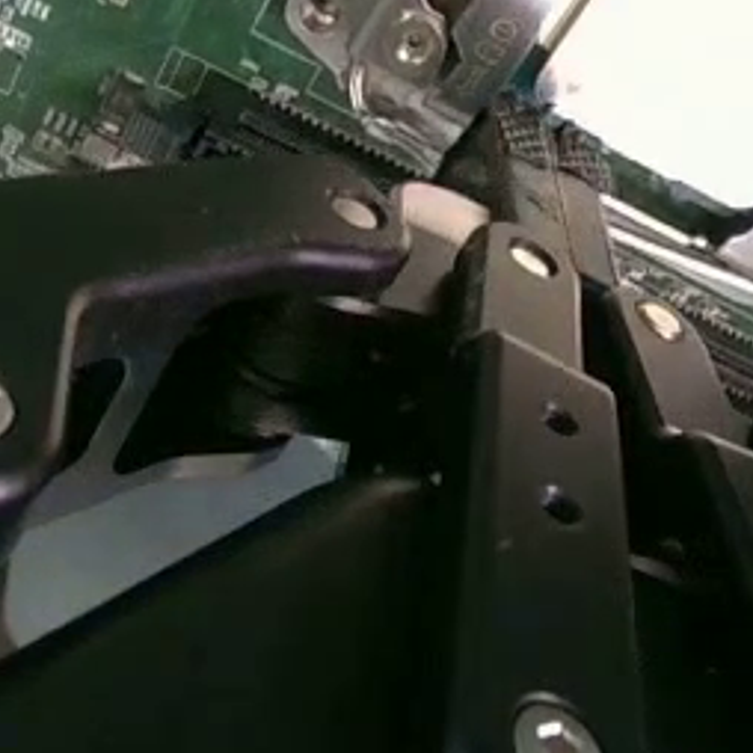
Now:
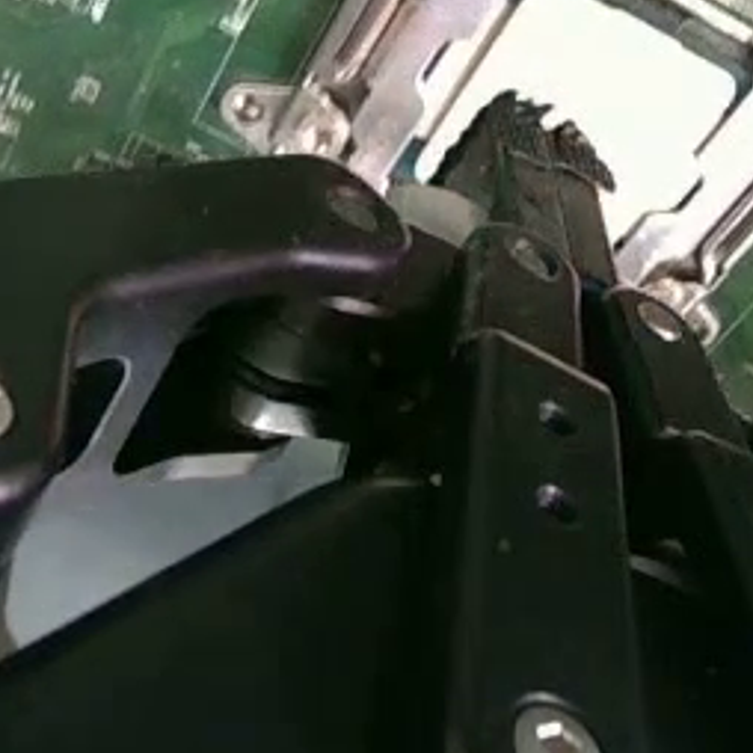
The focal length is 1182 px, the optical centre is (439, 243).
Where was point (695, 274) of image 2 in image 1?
out of view
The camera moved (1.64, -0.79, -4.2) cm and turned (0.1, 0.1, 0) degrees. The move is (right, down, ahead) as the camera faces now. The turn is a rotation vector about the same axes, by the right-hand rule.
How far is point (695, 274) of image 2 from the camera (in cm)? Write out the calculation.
In image 1: out of view, so can't triangulate
Estimated depth ≈ 21.3 cm
